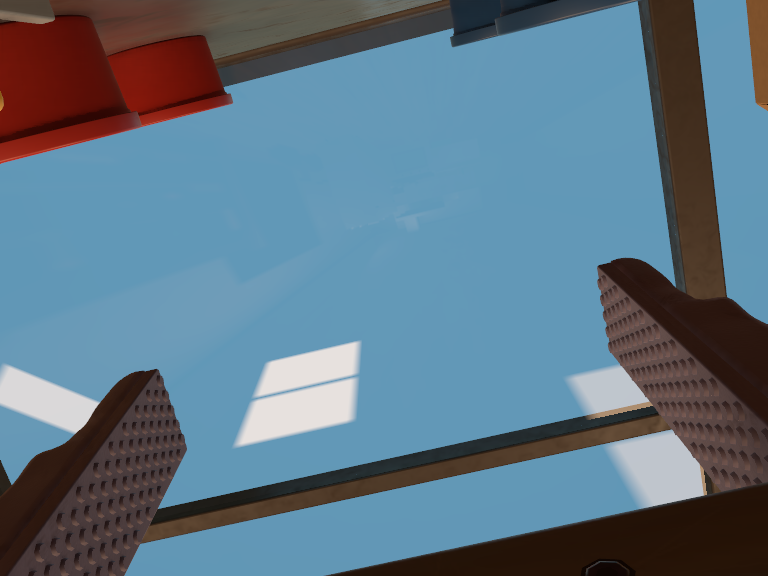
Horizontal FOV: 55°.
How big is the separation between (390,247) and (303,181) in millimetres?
202

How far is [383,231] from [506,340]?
325 mm

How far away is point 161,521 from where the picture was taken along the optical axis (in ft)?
4.666

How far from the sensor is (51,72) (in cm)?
34.9

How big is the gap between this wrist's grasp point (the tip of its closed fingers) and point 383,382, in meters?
1.287

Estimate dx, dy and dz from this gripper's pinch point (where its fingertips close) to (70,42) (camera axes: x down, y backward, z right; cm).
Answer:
(-13.8, -17.3, -15.3)

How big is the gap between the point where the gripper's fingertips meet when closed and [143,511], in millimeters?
66

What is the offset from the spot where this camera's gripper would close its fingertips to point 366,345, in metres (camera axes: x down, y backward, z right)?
(0.094, -1.253, -0.034)

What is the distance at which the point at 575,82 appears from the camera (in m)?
1.295

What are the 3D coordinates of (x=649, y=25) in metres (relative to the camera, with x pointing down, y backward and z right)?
(-0.418, -1.169, 0.423)

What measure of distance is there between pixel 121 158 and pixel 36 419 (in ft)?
1.868

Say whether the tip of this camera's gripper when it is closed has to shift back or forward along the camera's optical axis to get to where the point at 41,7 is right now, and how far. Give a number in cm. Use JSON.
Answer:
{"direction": "forward", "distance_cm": 5.3}

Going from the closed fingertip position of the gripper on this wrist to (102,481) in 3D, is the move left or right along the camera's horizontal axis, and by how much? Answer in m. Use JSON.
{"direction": "left", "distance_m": 0.055}

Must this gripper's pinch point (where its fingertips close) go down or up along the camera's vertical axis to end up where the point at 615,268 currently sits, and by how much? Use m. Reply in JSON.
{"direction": "up", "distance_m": 0.023}

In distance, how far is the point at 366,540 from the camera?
5.142 ft

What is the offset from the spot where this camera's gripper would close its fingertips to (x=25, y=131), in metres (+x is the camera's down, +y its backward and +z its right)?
(-0.092, -0.161, -0.169)

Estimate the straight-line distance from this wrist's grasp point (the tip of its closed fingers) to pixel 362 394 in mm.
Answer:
1299

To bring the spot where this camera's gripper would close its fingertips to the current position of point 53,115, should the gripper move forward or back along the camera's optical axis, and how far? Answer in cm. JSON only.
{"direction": "forward", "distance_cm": 16.6}

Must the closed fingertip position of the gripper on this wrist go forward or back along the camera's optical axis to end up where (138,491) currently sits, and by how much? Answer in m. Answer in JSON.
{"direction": "back", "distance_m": 0.026}

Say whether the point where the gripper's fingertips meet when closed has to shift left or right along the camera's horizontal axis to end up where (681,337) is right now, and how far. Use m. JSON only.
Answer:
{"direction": "right", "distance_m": 0.052}
